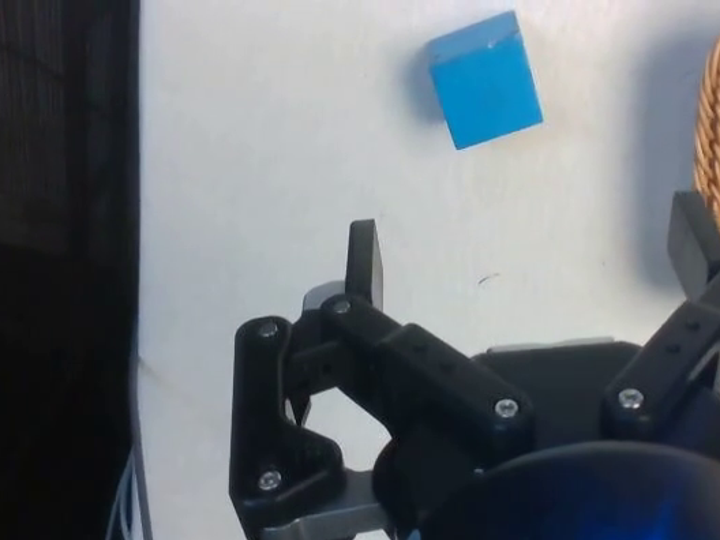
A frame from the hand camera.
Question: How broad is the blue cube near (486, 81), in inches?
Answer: 2.0 in

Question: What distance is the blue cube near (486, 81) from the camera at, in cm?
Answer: 43.4 cm

